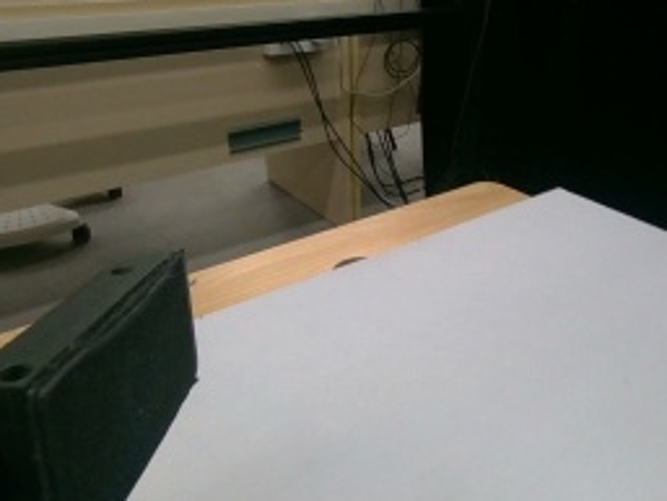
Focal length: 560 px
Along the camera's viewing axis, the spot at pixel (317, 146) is 1850 mm out.
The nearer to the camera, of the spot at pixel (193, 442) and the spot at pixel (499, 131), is the spot at pixel (193, 442).
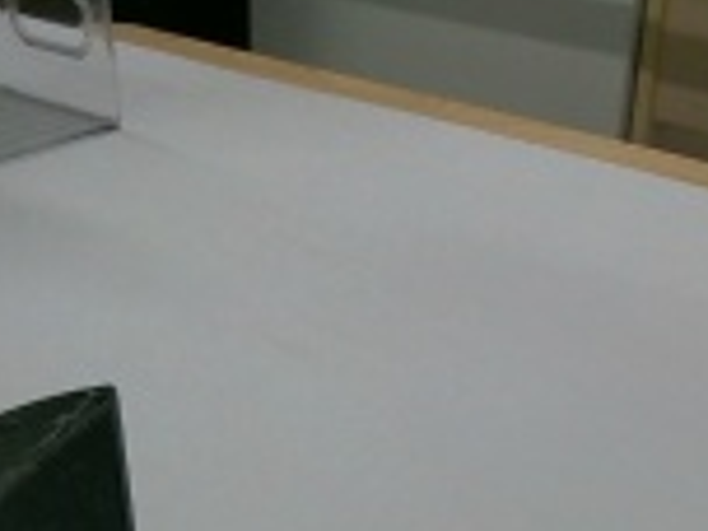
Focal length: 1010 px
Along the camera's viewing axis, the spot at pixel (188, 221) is 404 mm out.
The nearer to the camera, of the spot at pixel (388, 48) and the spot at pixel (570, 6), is the spot at pixel (570, 6).
